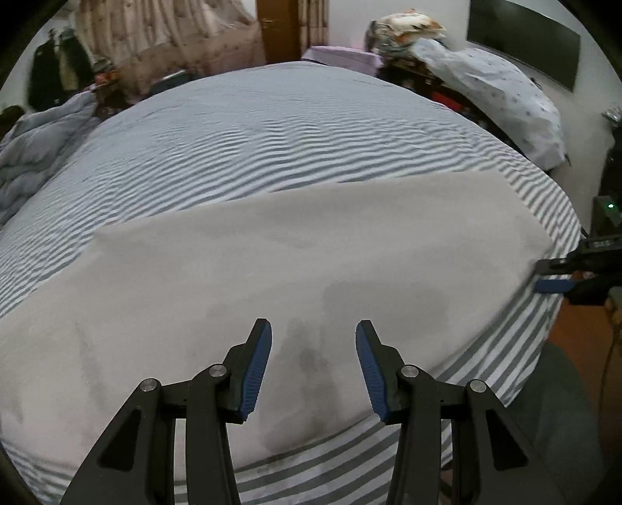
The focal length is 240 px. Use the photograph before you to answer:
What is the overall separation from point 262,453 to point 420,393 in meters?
0.109

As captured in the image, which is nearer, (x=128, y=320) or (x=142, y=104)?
(x=128, y=320)

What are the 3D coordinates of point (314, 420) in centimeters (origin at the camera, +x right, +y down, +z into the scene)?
(0.2, 9.8, 12.3)

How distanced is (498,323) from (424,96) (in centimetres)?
182.0

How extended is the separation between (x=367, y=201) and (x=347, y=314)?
130mm

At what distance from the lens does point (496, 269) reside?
190 millimetres

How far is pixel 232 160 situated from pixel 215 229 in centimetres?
13.7

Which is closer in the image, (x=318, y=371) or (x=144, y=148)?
(x=318, y=371)

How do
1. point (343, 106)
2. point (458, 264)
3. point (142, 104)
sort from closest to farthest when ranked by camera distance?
point (458, 264)
point (343, 106)
point (142, 104)

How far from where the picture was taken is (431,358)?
145mm

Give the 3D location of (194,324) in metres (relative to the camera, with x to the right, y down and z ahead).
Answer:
(-0.089, 0.047, 0.161)

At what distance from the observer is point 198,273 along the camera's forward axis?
18.8cm

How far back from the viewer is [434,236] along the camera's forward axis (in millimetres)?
213

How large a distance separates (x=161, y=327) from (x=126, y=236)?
0.139 meters

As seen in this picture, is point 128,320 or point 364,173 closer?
point 128,320

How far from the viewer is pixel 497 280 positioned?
0.598 ft

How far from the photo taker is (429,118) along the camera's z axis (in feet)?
1.490

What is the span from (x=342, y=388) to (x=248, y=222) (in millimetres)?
168

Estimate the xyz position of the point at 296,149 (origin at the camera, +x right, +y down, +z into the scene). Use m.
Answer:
(-0.022, -0.159, 0.312)

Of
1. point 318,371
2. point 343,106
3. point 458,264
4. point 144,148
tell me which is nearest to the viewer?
point 318,371

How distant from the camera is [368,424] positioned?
0.120 meters

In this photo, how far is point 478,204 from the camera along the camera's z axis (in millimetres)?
249

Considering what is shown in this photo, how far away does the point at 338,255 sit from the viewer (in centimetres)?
19.9
